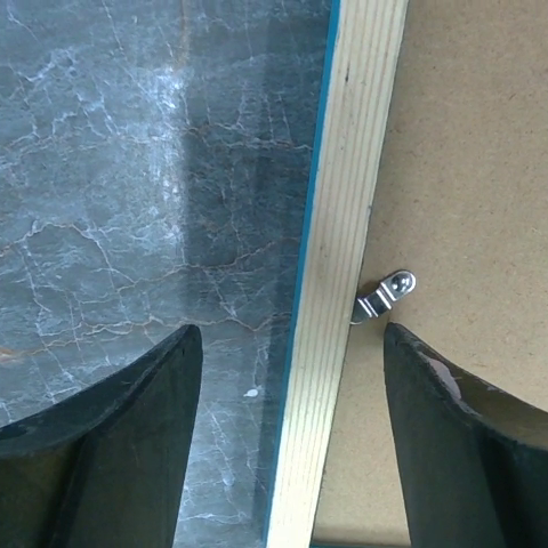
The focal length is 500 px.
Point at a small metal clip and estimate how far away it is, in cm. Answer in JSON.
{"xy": [397, 284], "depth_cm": 15.4}
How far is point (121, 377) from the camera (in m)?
0.101
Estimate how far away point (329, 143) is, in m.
0.133
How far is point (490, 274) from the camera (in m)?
0.153
